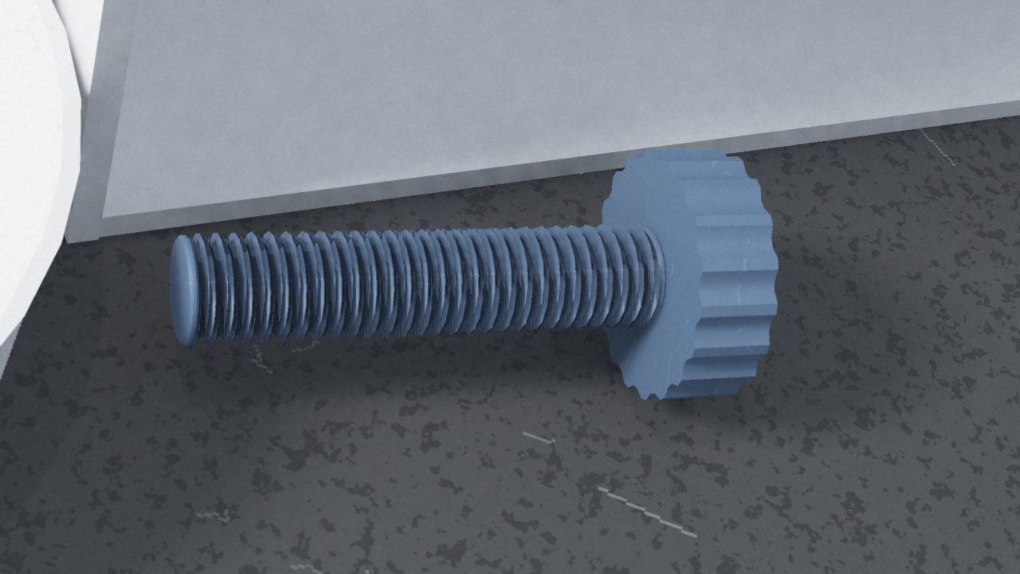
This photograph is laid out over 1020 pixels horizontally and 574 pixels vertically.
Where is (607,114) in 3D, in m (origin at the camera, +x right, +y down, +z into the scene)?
(0.021, -0.037, 0.405)

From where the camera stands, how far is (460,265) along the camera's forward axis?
335mm

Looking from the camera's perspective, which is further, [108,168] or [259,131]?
[259,131]

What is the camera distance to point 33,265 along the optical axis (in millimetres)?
296

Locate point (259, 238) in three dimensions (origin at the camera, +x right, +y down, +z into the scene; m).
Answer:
(-0.044, -0.008, 0.327)

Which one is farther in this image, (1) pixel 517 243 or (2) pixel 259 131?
(2) pixel 259 131

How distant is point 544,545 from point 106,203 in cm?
10.5

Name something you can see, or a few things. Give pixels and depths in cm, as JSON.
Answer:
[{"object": "bolt", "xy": [632, 273], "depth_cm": 34.7}]

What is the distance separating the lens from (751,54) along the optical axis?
16.92 inches

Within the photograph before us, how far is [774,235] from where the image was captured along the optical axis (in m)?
0.406

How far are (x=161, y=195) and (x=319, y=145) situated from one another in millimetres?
36

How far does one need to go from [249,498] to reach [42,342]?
0.048m

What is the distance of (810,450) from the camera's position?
373 mm

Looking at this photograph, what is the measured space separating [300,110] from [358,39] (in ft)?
0.085

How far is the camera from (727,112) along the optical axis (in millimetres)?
416

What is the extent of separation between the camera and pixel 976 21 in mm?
460

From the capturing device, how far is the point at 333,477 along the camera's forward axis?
0.339m
